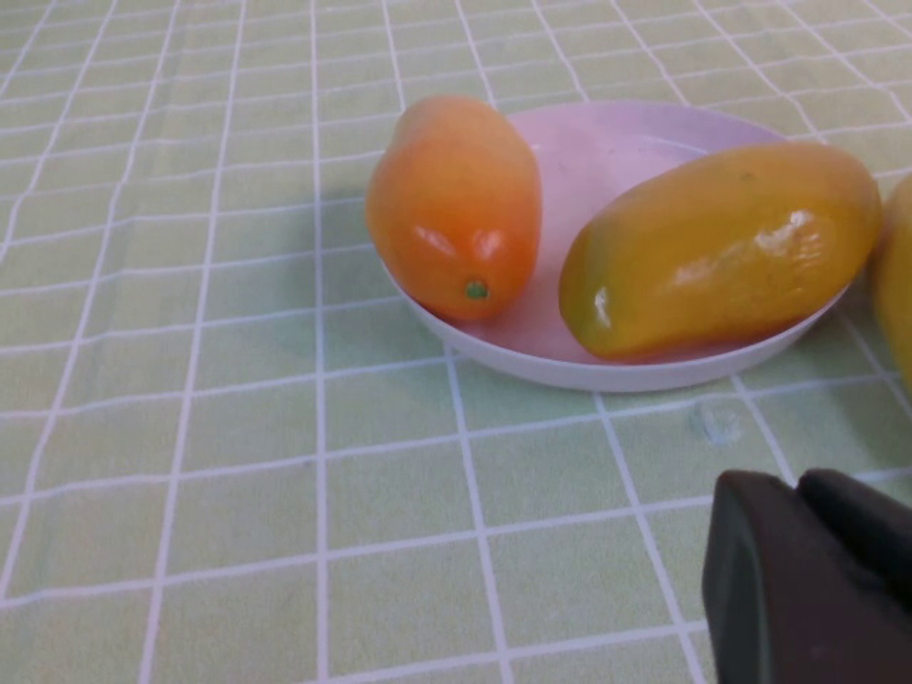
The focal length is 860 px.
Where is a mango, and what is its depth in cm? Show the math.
Location: (723, 250)
Opposite edges: (558, 282), (881, 217)
Apparent size = √((881 - 558)² + (282 - 217)²) = 329 px
Physical size ≈ 10.8 cm
Distance = focal length × physical size / apparent size = 860 × 10.8 / 329 = 28.2 cm
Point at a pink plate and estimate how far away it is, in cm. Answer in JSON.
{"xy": [596, 148], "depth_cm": 40.5}
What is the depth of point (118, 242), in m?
0.391
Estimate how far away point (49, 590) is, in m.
0.256
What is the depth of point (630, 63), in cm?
47.8
